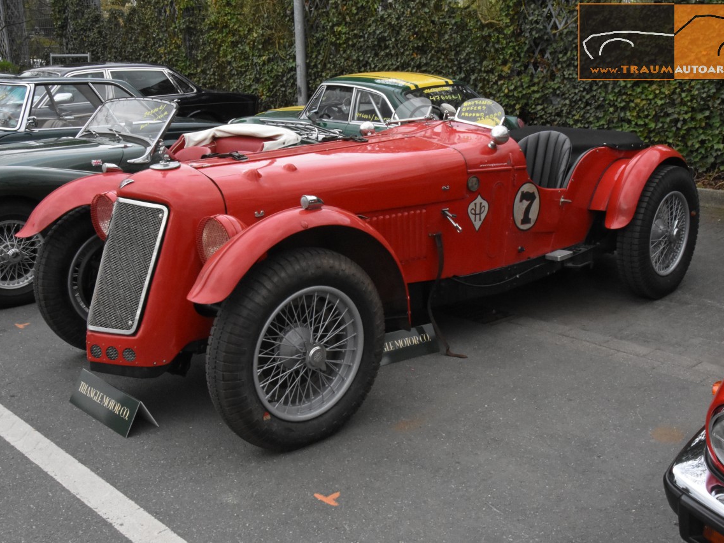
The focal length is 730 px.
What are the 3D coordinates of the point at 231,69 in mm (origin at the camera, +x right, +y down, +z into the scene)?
(-2587, -4001, 14495)

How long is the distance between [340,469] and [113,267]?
1.47 m

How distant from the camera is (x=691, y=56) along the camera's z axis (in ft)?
26.5

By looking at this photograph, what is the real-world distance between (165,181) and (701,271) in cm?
443

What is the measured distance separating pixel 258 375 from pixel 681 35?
7.03 meters

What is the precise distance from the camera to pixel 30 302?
5.83 m

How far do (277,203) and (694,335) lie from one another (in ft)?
9.33

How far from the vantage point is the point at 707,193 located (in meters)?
7.93

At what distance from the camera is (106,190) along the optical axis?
4311mm

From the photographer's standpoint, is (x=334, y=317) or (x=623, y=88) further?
(x=623, y=88)

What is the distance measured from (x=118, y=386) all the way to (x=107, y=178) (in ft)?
4.07

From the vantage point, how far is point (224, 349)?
314cm

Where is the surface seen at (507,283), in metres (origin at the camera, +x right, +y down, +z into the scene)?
(0.94, 0.08, 4.73)

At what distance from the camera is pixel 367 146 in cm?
439

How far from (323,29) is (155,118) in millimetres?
6663

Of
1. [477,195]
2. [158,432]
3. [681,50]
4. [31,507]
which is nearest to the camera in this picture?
[31,507]

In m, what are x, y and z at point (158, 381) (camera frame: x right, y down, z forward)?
(-1.18, 0.64, 4.23)

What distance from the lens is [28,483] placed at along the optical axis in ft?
10.7

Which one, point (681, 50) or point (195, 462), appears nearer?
point (195, 462)

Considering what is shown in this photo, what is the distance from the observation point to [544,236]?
4.91m

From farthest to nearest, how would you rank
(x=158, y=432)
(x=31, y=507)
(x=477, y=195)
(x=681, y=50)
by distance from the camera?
(x=681, y=50)
(x=477, y=195)
(x=158, y=432)
(x=31, y=507)

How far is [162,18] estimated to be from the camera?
52.9 ft

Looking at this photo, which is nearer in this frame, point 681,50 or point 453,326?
point 453,326
